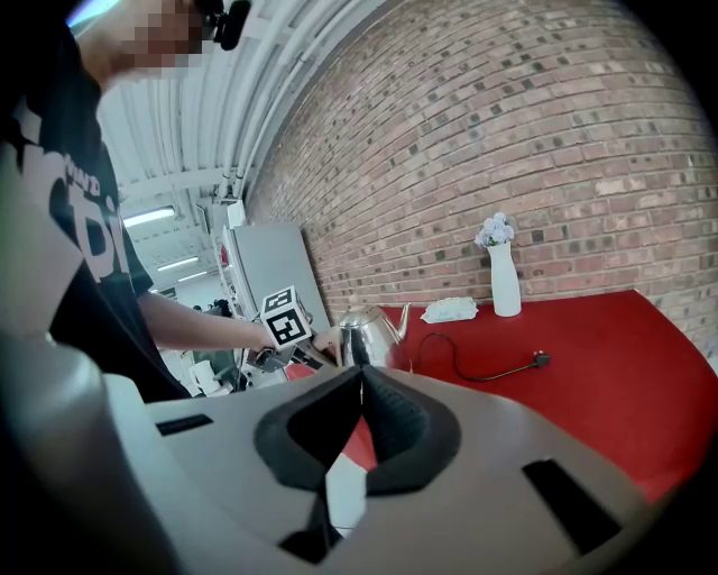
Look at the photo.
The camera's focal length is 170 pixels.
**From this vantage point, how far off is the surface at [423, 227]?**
Estimated at 692 mm.

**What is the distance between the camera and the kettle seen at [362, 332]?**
Around 324 mm.

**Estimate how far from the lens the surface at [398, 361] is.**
It's about 329 mm away.

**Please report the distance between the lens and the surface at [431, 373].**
Close to 365 mm.

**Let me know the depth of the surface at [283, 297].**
Around 284 mm.

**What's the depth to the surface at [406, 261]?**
The surface at [406, 261] sits about 804 mm away.

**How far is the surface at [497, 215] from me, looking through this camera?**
The camera is 446 mm from the surface at [497, 215].

